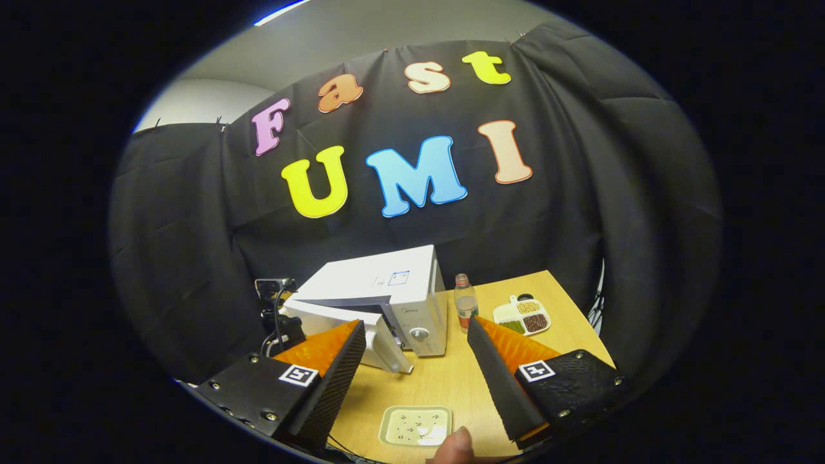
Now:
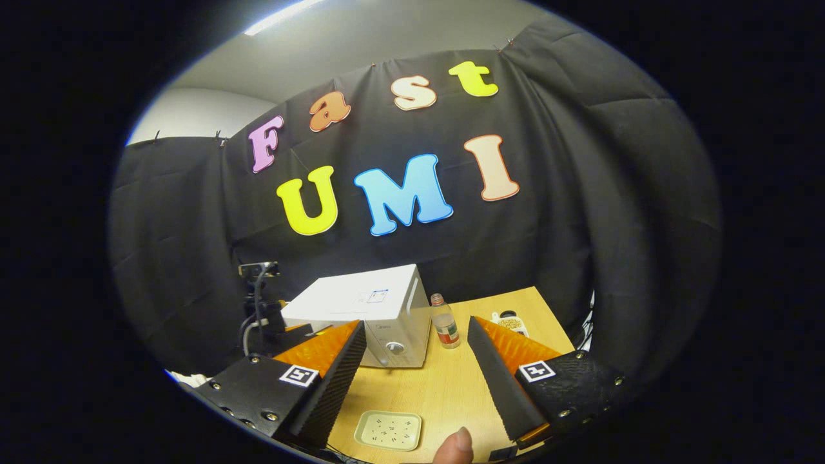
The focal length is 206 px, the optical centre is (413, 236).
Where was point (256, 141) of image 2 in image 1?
[260, 124]
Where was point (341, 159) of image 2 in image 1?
[352, 139]
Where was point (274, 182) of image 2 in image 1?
[279, 163]
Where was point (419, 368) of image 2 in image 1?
[441, 356]
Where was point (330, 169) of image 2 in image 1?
[340, 149]
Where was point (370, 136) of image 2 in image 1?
[383, 117]
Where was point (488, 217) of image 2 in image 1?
[502, 200]
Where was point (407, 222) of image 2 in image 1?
[421, 203]
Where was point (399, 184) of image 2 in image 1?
[413, 165]
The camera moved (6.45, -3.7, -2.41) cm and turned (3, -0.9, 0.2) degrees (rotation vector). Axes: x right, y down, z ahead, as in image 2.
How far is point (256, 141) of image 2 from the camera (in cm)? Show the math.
In image 1: (260, 124)
Lens distortion: too large to triangulate
Depth by eye ≈ 75.9 cm
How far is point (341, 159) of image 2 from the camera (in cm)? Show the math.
In image 1: (352, 139)
Lens distortion: too large to triangulate
Depth by eye ≈ 76.7 cm
